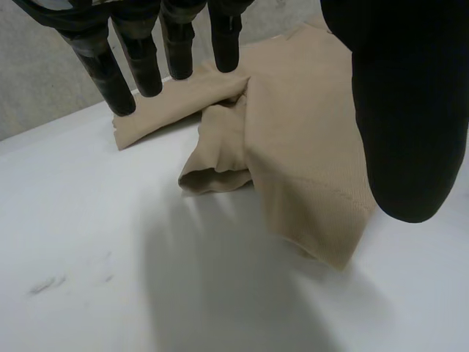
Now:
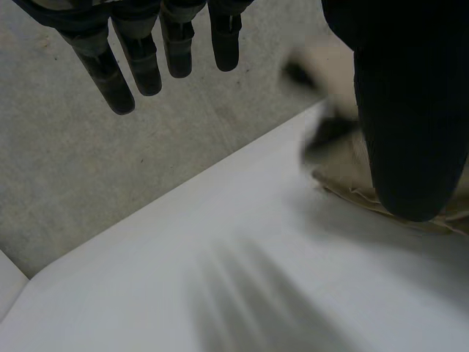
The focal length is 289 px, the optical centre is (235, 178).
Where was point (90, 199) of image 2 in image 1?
[52, 79]
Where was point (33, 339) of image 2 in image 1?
out of view
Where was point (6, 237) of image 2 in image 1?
out of view
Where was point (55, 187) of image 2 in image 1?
[10, 55]
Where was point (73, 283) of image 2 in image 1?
[27, 156]
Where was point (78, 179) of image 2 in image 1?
[39, 52]
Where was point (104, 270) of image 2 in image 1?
[60, 149]
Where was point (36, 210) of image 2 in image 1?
out of view
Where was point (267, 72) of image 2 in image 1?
out of view
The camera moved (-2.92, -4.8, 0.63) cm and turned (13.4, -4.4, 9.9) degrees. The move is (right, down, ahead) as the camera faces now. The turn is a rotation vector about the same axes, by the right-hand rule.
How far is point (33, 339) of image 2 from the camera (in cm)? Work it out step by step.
Match in image 1: out of view, so can't triangulate
Depth ≈ 42.2 cm
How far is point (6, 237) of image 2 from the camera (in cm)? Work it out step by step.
Match in image 1: out of view, so can't triangulate
Depth ≈ 63.2 cm
